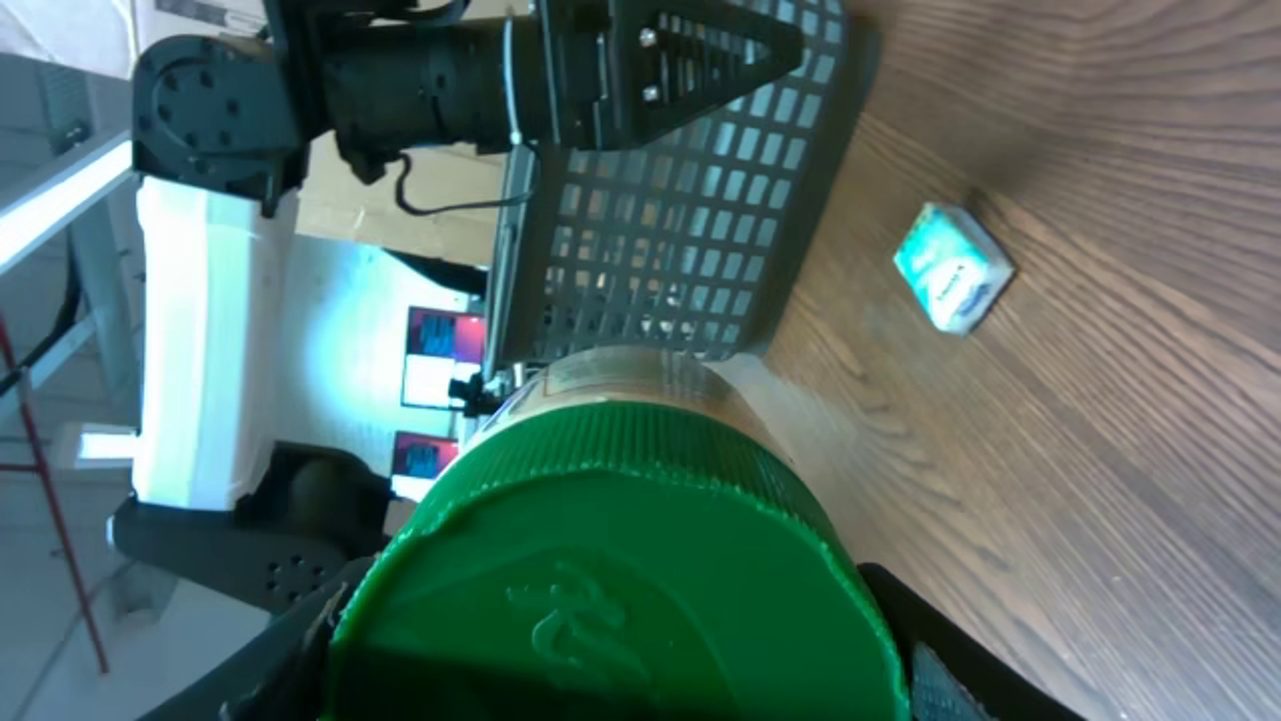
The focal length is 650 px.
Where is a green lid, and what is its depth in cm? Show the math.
Position in the image: (611, 579)
Opposite edges: (379, 561), (849, 561)
Size in the image = 849 - 379 = 470 px
Actual size ≈ 5.2 cm
Distance = focal length · actual size / size in the image = 650 · 5.2 / 470 = 7.2 cm
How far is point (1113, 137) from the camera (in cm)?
33.0
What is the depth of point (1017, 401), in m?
0.366
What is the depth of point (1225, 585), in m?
0.260
